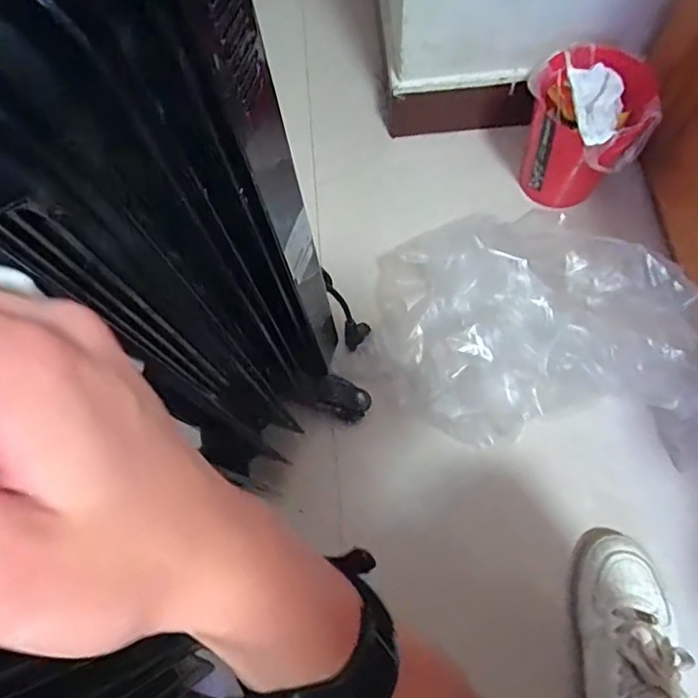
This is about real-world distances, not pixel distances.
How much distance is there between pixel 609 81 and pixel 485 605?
0.680m

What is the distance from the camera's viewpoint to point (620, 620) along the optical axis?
58.3 centimetres

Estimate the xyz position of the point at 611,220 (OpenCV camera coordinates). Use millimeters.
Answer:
(390, -190, 812)

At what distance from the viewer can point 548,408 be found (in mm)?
670

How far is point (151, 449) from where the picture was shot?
15.0 centimetres

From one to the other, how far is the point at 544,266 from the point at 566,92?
0.221 m

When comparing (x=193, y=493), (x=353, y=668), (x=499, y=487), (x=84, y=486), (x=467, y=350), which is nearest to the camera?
(x=84, y=486)

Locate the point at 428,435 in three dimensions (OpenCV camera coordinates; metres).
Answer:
(0.101, 0.110, 0.698)

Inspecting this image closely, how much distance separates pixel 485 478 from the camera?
0.693 metres

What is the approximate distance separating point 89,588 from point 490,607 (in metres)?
0.702

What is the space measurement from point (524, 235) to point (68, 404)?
63.2 centimetres

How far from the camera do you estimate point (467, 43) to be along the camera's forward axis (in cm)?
79.0

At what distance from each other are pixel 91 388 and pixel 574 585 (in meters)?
0.647

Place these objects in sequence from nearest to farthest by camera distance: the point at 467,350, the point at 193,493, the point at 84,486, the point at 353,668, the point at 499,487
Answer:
the point at 84,486 → the point at 193,493 → the point at 353,668 → the point at 467,350 → the point at 499,487

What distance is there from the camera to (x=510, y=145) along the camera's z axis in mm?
841

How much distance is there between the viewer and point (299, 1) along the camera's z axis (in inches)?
38.61

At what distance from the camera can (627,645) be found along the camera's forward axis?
1.817 ft

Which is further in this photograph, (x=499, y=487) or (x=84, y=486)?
(x=499, y=487)

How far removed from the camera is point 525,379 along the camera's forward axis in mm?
662

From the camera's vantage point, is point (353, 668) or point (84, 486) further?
point (353, 668)

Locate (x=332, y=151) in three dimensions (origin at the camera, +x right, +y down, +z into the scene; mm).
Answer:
(-27, -327, 904)

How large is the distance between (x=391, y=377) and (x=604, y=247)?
0.950 ft

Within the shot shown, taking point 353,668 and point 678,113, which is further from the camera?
point 678,113
